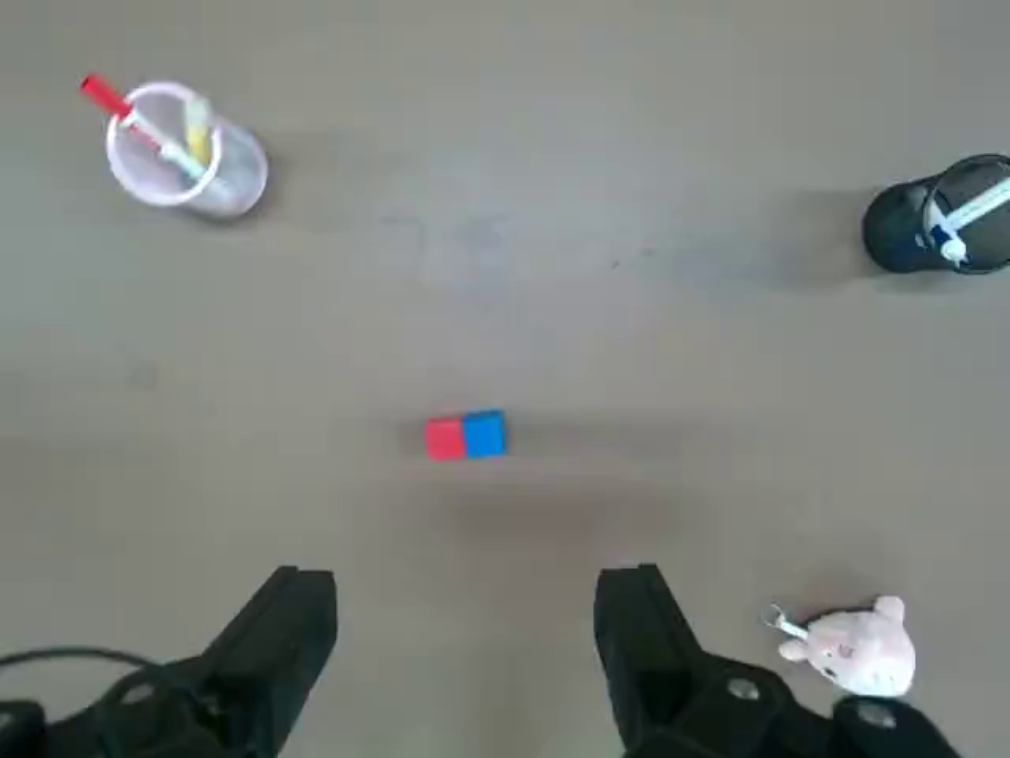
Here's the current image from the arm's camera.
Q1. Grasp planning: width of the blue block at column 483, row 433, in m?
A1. A grasp on the blue block at column 483, row 433 requires a jaw opening of about 0.038 m.

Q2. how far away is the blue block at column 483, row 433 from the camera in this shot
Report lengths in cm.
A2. The camera is separated from the blue block at column 483, row 433 by 56.4 cm.

